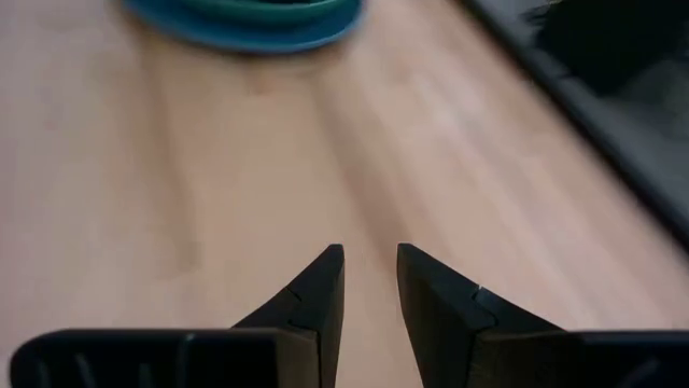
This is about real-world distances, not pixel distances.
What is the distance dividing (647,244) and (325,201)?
0.30m

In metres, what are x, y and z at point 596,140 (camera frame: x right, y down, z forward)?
(0.266, -0.059, 0.360)

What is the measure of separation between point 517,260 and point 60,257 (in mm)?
302

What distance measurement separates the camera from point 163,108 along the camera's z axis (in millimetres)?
264

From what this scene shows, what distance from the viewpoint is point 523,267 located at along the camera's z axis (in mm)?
266

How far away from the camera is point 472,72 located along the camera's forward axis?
15.40 inches

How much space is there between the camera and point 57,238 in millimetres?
197

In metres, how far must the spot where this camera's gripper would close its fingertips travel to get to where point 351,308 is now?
0.12

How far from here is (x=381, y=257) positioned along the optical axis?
0.24 m

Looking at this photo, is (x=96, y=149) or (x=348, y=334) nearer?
(x=348, y=334)

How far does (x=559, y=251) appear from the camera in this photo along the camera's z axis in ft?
0.93

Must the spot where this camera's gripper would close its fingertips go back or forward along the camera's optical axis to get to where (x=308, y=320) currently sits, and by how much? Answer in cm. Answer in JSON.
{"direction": "back", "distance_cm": 4.8}

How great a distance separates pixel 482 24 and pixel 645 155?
24.4 centimetres

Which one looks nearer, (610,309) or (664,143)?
(610,309)

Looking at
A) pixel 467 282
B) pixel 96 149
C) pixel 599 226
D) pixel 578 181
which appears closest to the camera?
pixel 467 282

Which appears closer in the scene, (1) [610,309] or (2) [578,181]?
(1) [610,309]

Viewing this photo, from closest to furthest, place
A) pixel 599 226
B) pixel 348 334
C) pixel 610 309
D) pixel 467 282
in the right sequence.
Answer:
1. pixel 467 282
2. pixel 348 334
3. pixel 610 309
4. pixel 599 226

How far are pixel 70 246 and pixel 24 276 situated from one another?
0.079 ft

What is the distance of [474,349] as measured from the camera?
0.06 m

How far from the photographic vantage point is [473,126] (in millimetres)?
341

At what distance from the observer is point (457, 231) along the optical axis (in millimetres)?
269

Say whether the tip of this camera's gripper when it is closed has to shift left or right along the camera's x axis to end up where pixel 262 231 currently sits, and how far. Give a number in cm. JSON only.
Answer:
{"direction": "left", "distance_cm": 6.3}

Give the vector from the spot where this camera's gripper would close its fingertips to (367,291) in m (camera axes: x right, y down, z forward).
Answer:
(0.006, 0.043, 0.116)

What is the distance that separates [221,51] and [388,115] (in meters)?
0.16

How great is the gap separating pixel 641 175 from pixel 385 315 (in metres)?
0.31

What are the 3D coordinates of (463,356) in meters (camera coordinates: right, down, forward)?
(0.023, 0.030, 0.064)

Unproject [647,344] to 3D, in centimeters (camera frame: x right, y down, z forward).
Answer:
(3.2, 1.5, 3.6)
